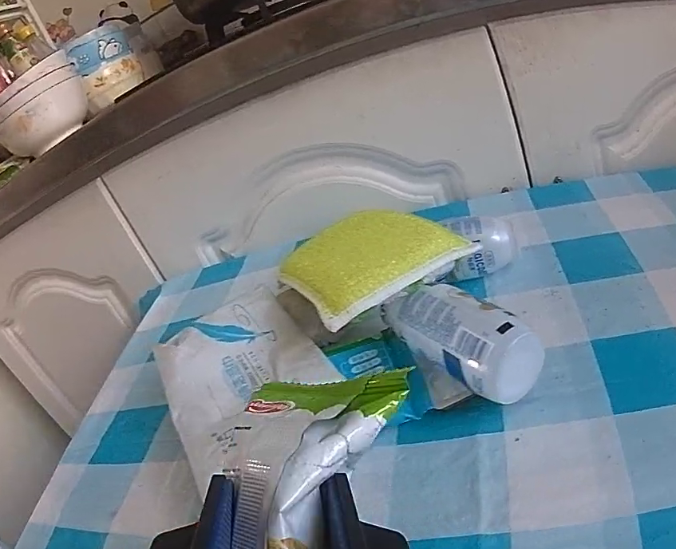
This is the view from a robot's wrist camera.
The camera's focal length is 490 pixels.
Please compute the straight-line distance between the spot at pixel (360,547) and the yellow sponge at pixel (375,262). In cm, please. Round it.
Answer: 19
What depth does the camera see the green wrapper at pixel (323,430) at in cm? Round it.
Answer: 11
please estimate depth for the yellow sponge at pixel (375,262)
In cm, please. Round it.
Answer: 26
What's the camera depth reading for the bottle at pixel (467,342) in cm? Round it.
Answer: 21
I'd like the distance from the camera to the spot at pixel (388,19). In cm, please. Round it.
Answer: 35
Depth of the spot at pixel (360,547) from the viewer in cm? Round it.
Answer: 8
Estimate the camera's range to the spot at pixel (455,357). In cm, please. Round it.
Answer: 22
